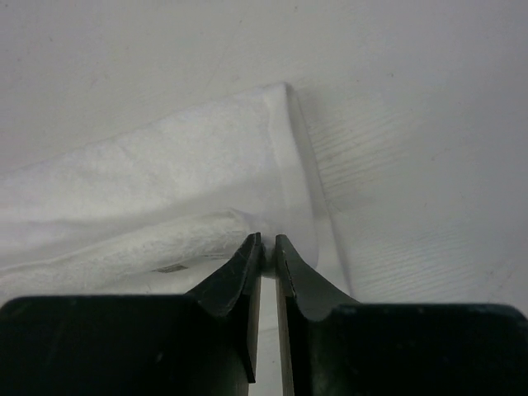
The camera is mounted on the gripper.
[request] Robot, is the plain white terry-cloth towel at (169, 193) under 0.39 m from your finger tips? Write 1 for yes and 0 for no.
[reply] 1
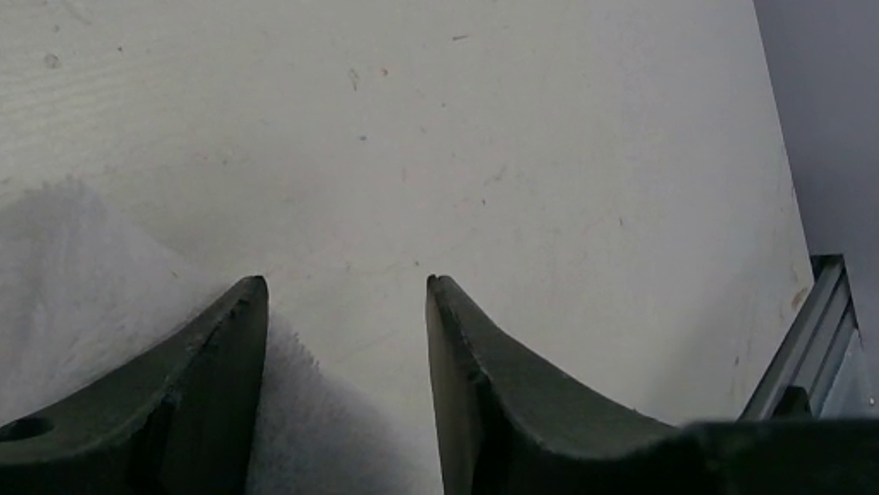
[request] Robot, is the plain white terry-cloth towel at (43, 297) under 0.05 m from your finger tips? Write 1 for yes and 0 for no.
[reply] 0
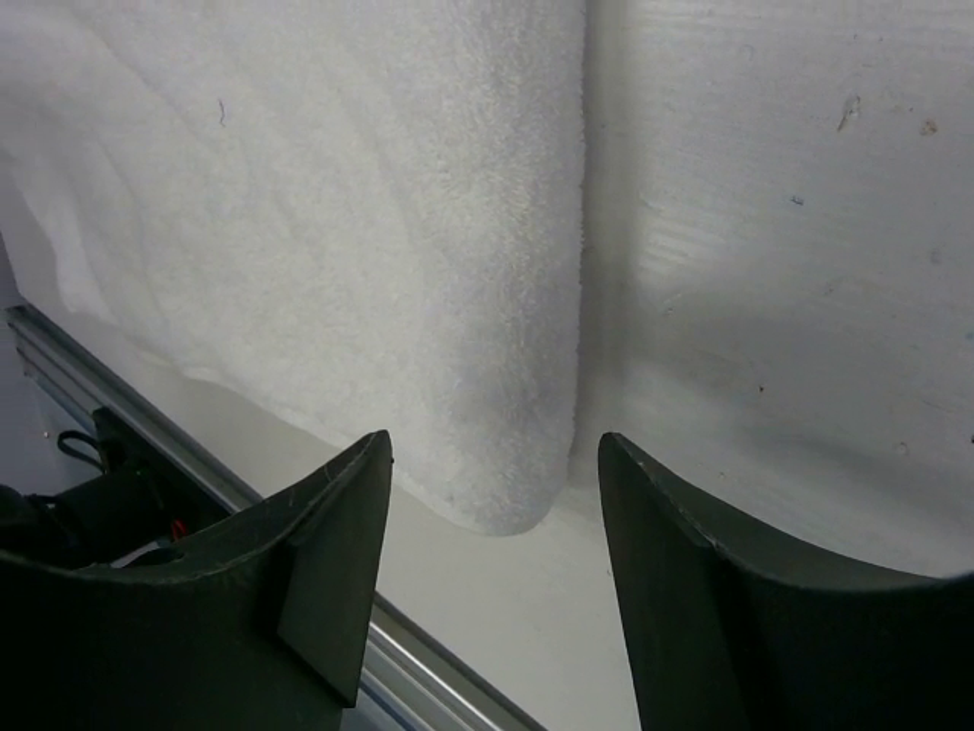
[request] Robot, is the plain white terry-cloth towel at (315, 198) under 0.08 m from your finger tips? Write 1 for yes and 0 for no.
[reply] 0
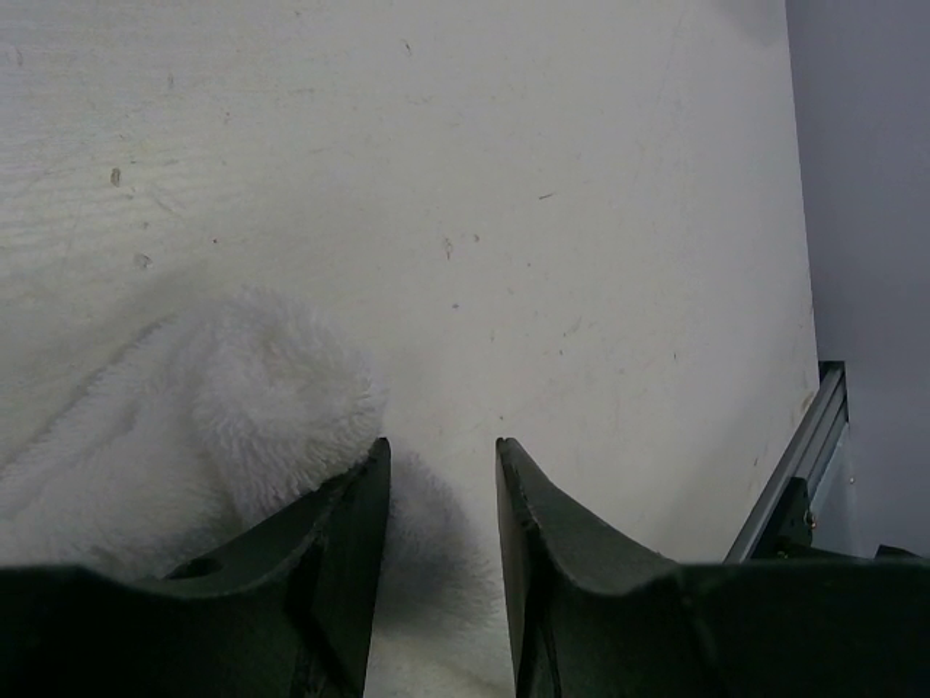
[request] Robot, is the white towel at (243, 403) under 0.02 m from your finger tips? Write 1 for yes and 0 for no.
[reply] 0
